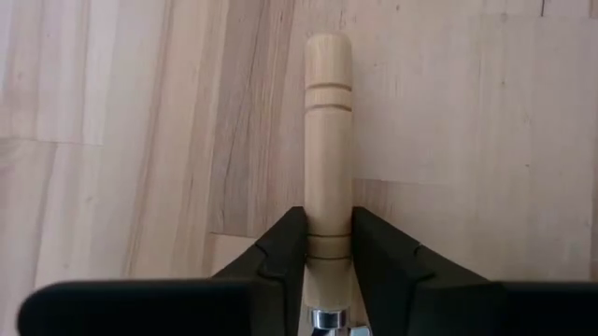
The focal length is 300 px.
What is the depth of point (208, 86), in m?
0.12
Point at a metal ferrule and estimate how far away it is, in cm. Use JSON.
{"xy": [326, 320], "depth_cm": 9.7}
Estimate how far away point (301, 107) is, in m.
0.12
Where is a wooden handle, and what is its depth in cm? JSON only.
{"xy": [328, 224], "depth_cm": 9.8}
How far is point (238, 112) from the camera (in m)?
0.12
